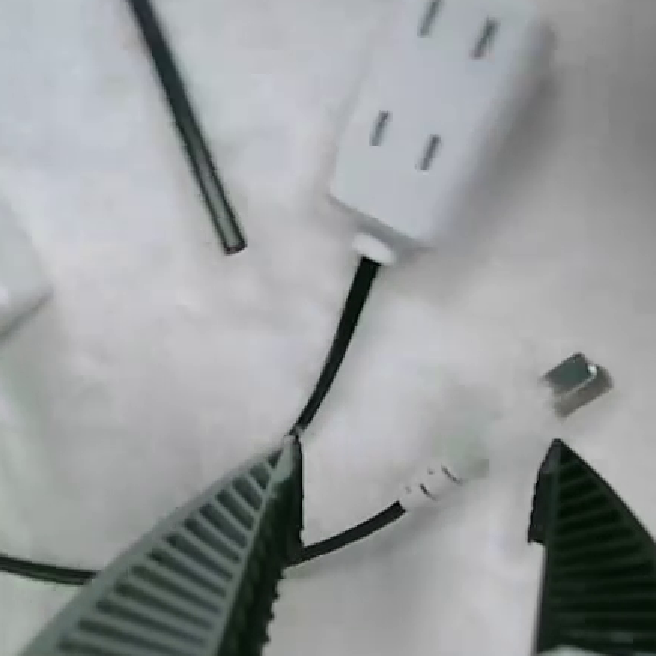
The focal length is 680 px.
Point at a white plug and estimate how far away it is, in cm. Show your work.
Position in the image: (459, 63)
Opposite edges: (365, 84), (496, 148)
Span in the image = √((496 − 365)² + (148 − 84)²) = 146 px
True span ≈ 3.0 cm
Depth = focal length × true span / span in the image = 680 × 3.0 / 146 = 14.0 cm
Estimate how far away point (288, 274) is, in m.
0.170
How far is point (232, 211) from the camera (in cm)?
15.7
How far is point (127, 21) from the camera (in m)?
0.170
